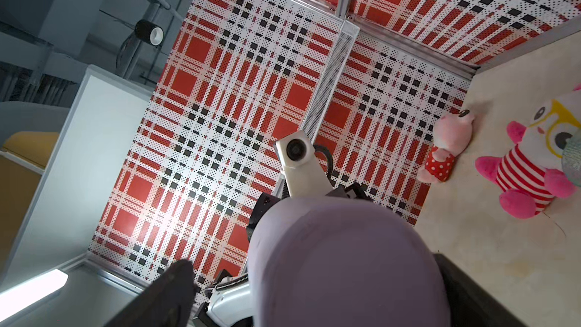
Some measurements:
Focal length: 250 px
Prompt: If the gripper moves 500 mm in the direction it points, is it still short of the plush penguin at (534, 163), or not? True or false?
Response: False.

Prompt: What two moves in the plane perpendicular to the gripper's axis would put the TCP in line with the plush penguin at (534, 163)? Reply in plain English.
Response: To center the plush penguin at (534, 163) on the tool axis, the gripper moves 329 mm to the right and 109 mm down.

